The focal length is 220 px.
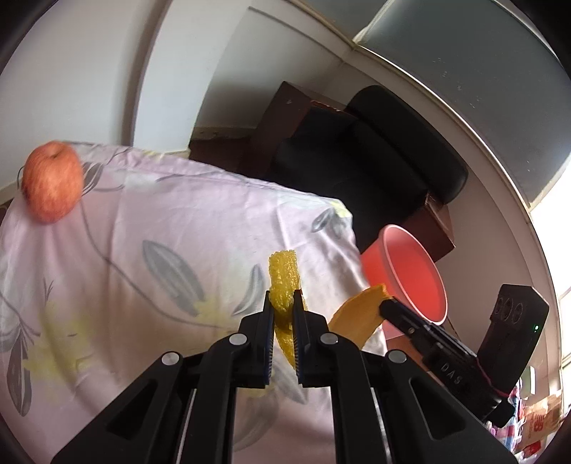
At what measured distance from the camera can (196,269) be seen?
0.680ft

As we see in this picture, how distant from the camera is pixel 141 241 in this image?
0.19 meters

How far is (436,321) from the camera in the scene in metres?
0.32

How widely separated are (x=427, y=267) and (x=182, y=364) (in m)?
0.53

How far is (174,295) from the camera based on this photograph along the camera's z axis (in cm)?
18.1

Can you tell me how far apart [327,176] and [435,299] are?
570mm

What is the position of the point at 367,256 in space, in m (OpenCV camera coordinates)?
(0.154, 0.025, 0.386)

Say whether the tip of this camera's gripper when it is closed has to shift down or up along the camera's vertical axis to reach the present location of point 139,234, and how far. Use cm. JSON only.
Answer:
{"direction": "up", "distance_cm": 4.3}

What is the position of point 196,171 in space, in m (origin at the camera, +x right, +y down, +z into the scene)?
(-0.113, -0.093, 0.260)

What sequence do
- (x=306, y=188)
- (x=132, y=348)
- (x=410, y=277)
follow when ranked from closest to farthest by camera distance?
(x=132, y=348) < (x=410, y=277) < (x=306, y=188)

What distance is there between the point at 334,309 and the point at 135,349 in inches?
8.92

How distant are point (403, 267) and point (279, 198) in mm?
355

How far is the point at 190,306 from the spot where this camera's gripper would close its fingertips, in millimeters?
104

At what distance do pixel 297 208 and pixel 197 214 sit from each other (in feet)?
0.49

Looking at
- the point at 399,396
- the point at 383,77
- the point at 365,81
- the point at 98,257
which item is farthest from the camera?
the point at 365,81

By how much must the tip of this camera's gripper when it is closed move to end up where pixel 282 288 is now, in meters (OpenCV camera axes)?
(-0.001, -0.009, -0.007)

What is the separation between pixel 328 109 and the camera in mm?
802

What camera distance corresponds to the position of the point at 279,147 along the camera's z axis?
83.6 centimetres

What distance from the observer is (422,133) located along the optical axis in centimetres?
92.1

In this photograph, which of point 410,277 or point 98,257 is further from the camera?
point 410,277

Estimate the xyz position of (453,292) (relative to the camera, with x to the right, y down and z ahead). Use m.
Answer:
(1.201, 0.356, 1.188)

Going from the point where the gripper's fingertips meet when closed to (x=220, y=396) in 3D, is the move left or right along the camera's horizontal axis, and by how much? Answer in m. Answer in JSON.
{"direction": "left", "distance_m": 0.018}

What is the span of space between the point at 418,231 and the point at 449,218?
1.255ft

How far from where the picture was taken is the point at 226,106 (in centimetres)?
106.5

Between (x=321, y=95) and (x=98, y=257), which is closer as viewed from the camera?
(x=98, y=257)

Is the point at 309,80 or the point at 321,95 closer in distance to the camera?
the point at 321,95

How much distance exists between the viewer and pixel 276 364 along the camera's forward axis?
0.19m
